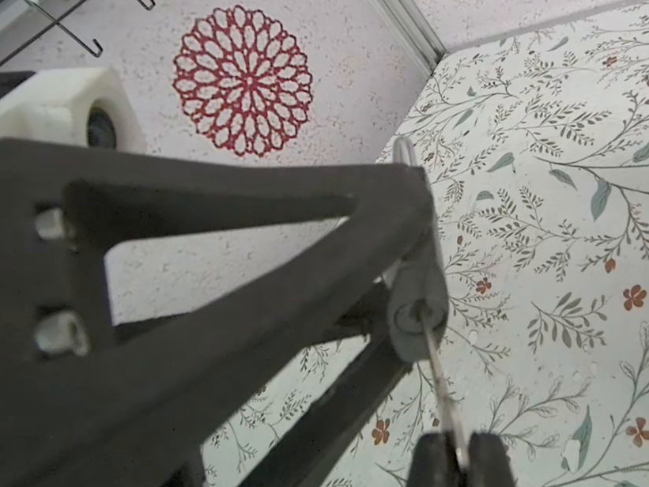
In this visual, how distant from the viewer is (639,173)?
1.177 ft

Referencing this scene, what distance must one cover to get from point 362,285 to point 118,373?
0.039 meters

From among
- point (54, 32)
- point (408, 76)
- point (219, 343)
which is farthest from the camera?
point (408, 76)

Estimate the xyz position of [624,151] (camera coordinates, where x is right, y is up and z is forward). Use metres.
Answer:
(0.241, 0.067, 0.380)

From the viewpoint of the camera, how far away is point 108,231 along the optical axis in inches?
4.44

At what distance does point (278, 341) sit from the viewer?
0.090 meters

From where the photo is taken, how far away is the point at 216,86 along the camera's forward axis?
0.656m

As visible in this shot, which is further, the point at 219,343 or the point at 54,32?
the point at 54,32

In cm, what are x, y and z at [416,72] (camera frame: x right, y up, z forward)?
(14.2, 25.0, 79.6)

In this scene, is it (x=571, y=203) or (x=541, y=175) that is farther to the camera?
(x=541, y=175)

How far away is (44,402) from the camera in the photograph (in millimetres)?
75

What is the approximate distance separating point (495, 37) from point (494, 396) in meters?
0.514

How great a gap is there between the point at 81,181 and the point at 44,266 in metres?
0.020

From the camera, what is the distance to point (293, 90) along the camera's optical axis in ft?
2.308

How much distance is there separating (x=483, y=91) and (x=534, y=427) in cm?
39.0

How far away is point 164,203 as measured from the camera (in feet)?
0.358

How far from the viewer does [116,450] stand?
3.01 inches

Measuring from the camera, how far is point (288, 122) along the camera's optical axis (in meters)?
0.705

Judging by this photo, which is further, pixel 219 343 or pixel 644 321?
pixel 644 321

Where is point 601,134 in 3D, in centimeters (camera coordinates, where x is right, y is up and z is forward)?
(23.8, 8.6, 41.1)

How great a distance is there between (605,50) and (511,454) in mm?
372

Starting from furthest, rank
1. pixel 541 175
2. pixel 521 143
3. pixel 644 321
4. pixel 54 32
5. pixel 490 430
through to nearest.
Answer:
pixel 54 32
pixel 521 143
pixel 541 175
pixel 490 430
pixel 644 321
